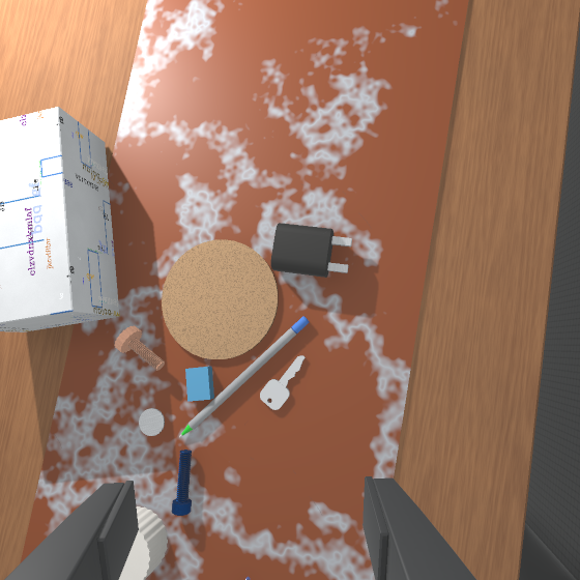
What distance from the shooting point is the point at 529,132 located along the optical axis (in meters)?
0.365

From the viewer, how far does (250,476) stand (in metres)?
0.367

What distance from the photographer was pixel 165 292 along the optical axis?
15.51 inches

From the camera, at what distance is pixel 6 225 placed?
1.167 ft

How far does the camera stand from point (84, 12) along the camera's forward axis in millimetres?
451

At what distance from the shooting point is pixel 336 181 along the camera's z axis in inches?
15.13

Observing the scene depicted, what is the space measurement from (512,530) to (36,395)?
1.356 ft

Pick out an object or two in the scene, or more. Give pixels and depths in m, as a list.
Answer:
- plug [306, 250]: 0.355 m
- block [199, 383]: 0.372 m
- bolt [183, 486]: 0.364 m
- coin [151, 422]: 0.384 m
- key [280, 385]: 0.368 m
- pen [245, 375]: 0.370 m

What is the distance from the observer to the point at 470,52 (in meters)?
0.381

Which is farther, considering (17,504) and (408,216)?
(17,504)

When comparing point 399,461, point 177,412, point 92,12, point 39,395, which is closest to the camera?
point 399,461

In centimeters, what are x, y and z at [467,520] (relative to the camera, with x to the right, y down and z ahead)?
(13.4, 17.4, 33.8)

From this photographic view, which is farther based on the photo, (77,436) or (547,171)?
(77,436)

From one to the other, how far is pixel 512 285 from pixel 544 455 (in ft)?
1.865

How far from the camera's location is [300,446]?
0.363 m

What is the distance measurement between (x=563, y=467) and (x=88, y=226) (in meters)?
0.748

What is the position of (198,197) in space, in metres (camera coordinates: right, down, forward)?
(-0.083, -0.084, 0.404)

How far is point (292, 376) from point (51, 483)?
9.32 inches
